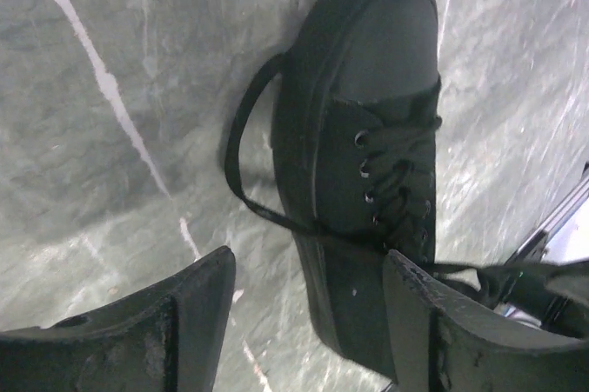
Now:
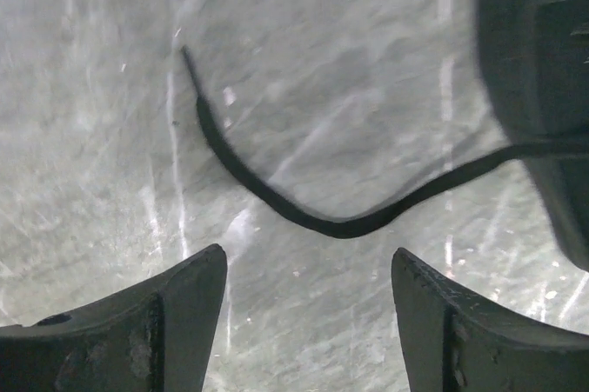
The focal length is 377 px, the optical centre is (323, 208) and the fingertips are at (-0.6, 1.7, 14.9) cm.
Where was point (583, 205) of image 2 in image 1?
[336, 290]
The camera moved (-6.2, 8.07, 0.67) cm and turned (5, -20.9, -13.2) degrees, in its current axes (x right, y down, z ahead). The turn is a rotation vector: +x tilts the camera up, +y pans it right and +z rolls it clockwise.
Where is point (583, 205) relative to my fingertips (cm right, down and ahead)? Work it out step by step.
In image 1: (336, 290)
Lens distortion: small
Corrected for the turn = (336, 290) rotated by (-5, 20.9, 13.2) degrees = (457, 351)
Parallax in y = 351 - 205 = 146 px
Pixels from centre = 351 - 208 = 143 px
Depth = (focal length * move down - pixels from centre * move ahead) / parallax = (377 * 8.07 - 143 * 0.67) / 146 = (3042.39 - 95.81) / 146 = 2946.58 / 146 = 20.2 cm
Right of the camera = (x - centre x) * depth / focal length = (583 - 323) * 20.2 / 377 = 13.9 cm
Down from the camera = (y - centre y) * depth / focal length = (205 - 208) * 20.2 / 377 = -0.2 cm
Offset = (right, down, depth) - fingertips = (13.9, -0.2, 20.2) - (-0.6, 1.7, 14.9) = (14.5, -1.9, 5.3) cm
Would the fingertips close on that exact spot? no
